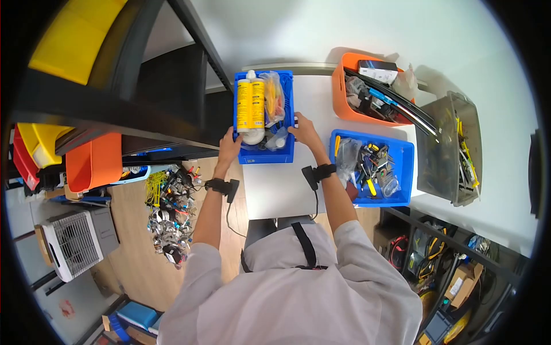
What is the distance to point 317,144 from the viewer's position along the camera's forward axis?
0.454 meters

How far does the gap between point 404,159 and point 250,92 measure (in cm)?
74.9

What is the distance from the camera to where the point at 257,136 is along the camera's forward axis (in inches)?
22.79

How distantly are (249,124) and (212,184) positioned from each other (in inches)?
8.58

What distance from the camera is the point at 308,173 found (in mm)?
499

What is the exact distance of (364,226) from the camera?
1.528 m

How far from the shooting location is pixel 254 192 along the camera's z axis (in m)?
0.697

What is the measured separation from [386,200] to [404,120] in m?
0.387

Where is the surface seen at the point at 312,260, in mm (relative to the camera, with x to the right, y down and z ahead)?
(109, 244, 448)

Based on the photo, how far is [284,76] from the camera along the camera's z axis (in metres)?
0.517

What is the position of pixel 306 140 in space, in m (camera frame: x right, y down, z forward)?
(0.089, -0.091, 0.464)

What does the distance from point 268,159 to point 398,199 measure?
659 millimetres

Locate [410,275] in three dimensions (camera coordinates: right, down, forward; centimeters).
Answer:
(107.6, 79.6, 88.7)

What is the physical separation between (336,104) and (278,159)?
31.9 centimetres

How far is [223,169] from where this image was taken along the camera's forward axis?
0.477 meters

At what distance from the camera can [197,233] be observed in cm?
39.7

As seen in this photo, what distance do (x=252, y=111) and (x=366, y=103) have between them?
42.4 cm

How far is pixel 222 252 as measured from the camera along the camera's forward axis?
149.4 centimetres
